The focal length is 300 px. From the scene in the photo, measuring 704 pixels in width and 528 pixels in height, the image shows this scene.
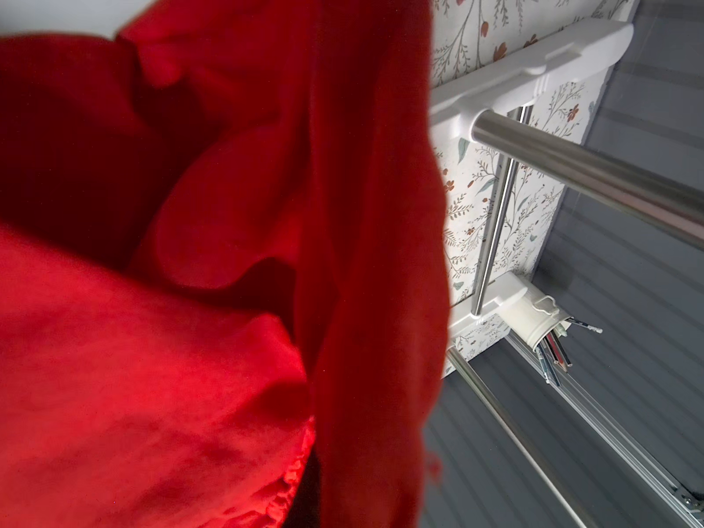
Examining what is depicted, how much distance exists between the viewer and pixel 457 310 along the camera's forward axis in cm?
54.3

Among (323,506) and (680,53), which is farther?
(680,53)

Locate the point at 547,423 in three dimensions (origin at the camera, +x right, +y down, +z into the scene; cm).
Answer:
(47.2, 36.2, 73.0)

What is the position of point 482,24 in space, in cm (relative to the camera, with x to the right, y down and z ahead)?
(10.9, -18.9, 25.1)

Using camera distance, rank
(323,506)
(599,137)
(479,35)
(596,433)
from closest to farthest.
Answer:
(323,506)
(479,35)
(599,137)
(596,433)

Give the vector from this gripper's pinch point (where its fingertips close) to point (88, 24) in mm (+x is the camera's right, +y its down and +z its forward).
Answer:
(-123, -157, 41)

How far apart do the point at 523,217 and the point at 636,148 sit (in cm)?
15.6

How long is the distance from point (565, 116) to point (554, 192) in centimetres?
13.5

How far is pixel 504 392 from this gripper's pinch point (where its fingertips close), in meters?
0.846

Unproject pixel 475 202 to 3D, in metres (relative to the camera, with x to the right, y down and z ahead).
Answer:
(0.161, -0.076, 0.392)

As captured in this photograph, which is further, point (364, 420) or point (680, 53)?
point (680, 53)

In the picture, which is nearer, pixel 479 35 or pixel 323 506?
pixel 323 506

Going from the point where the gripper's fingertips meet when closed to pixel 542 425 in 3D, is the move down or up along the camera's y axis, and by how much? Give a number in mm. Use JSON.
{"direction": "down", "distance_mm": 316}

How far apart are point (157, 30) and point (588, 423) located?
3.232 ft

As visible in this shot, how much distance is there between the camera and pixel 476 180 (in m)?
0.367

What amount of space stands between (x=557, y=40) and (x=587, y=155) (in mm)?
176

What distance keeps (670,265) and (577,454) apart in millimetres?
470

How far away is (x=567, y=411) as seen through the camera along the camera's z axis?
0.739 metres

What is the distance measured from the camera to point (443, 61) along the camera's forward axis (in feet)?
0.833

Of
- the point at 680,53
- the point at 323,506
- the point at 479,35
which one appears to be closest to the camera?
the point at 323,506

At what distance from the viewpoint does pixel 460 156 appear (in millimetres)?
329

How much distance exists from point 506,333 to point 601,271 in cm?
32.4

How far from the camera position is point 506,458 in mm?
701

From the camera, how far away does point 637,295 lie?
510 mm

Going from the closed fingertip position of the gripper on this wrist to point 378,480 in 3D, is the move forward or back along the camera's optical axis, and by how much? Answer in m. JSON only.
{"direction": "back", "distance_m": 0.026}

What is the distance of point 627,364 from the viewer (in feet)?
1.923

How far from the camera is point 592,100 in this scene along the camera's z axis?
1.258 feet
